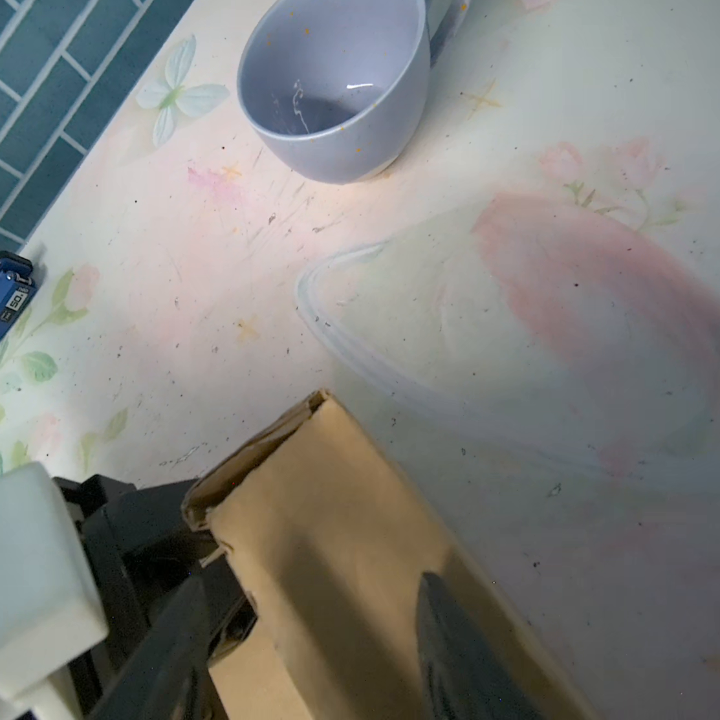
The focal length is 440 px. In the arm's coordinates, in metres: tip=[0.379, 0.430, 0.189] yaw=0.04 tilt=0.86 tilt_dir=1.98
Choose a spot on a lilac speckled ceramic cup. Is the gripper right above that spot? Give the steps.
Lilac speckled ceramic cup: pixel (342, 50)
Spot straight below the gripper: (314, 588)
Offset right in the picture ≈ -0.020 m (measured parallel to the ground, though from here the point appears right of the landing spot)
Offset up in the picture ≈ 0.285 m
Picture right, in the arm's axes = (cos(yaw), sin(yaw)) = (cos(0.04), sin(0.04)) = (0.999, 0.040)
Picture up, in the arm's axes = (-sin(yaw), cos(yaw)) = (-0.040, 0.999)
Move = offset right × picture right + offset up × picture up = -0.020 × (0.999, 0.040) + 0.285 × (-0.040, 0.999) = (-0.031, 0.284) m
Target = tip + move = (0.379, 0.430) + (-0.031, 0.284) = (0.348, 0.714) m
Distance to move = √((-0.031)² + 0.284²) = 0.286 m
Lined up (within 0.02 m)? 0.286 ≥ 0.02, so no
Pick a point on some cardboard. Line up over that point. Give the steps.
Cardboard: pixel (321, 521)
Spot straight below the gripper: (314, 588)
Offset right in the picture ≈ 0.002 m
Offset up in the picture ≈ 0.014 m
Picture right, in the arm's axes = (cos(yaw), sin(yaw)) = (cos(0.04), sin(0.04)) = (0.999, 0.040)
Picture up, in the arm's axes = (-sin(yaw), cos(yaw)) = (-0.040, 0.999)
Move = offset right × picture right + offset up × picture up = 0.002 × (0.999, 0.040) + 0.014 × (-0.040, 0.999) = (0.001, 0.014) m
Target = tip + move = (0.379, 0.430) + (0.001, 0.014) = (0.380, 0.444) m
Distance to move = √(0.001² + 0.014²) = 0.014 m
Lined up already (within 0.02 m)? 0.014 < 0.02, so yes
